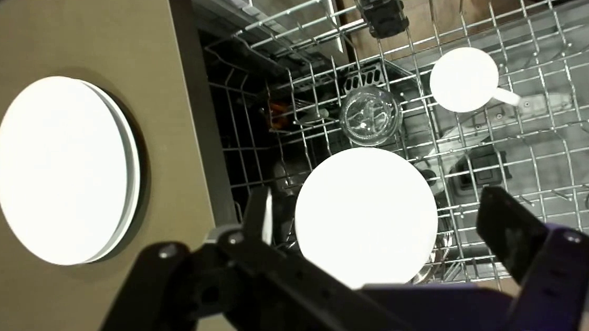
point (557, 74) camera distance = 0.561 meters.
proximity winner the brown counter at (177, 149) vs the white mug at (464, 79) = The brown counter.
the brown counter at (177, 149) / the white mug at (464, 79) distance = 0.363 meters.
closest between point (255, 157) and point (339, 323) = Point (339, 323).
